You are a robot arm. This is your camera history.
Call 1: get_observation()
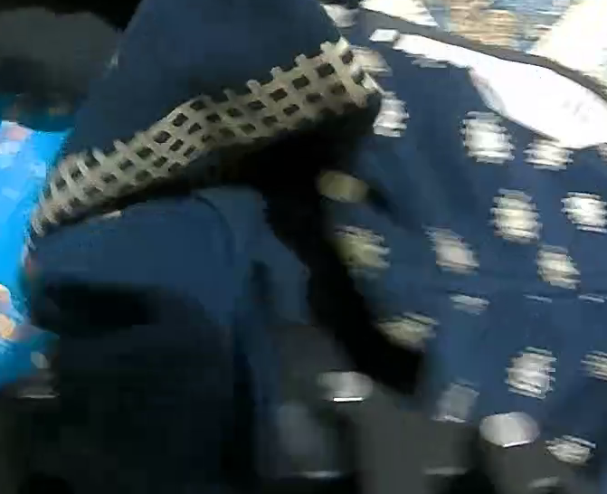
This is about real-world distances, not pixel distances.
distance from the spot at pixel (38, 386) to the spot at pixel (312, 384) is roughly 0.043 m
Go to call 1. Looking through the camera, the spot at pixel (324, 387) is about 0.088 m away.
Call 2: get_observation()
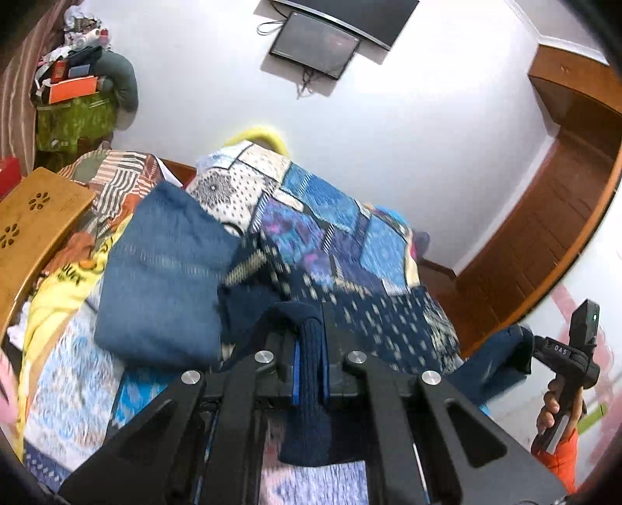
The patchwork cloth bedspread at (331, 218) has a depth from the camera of 0.659 m.
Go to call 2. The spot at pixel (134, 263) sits 0.213 m from the camera.
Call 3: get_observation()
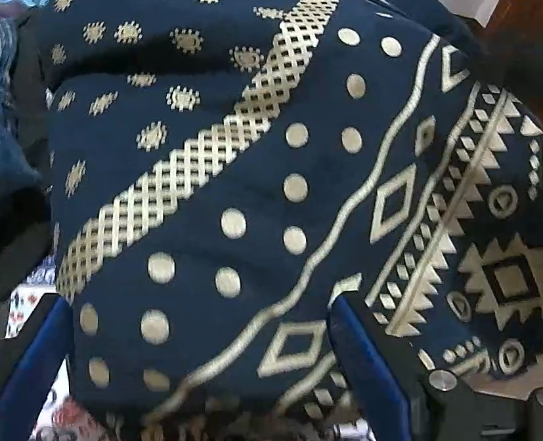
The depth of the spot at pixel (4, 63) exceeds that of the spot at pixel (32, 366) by 0.125 m.
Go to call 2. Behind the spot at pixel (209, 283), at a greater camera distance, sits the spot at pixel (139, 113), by 0.689 m.
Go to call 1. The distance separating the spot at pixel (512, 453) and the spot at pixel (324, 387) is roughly 0.032 m.
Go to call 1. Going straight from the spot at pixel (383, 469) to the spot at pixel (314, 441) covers 0.012 m.
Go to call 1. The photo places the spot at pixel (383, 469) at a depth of 0.072 m.
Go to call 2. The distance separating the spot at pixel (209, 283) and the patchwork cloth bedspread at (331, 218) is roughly 0.440 m.
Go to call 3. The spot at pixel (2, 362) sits 0.067 m from the camera.
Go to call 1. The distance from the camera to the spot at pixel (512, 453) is 0.075 m.
